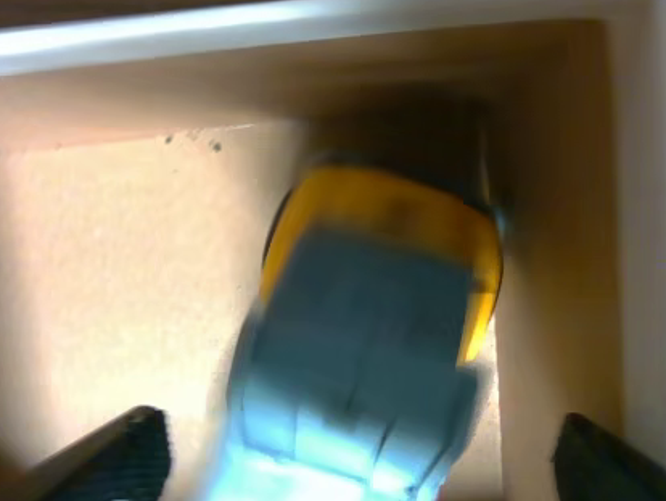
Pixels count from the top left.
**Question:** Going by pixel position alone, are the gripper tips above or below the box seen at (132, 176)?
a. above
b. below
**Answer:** b. below

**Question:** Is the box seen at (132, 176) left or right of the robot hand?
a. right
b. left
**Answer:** b. left

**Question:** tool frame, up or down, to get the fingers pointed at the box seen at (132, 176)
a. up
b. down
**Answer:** a. up

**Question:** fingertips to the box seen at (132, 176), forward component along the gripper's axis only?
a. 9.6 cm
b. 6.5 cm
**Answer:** a. 9.6 cm

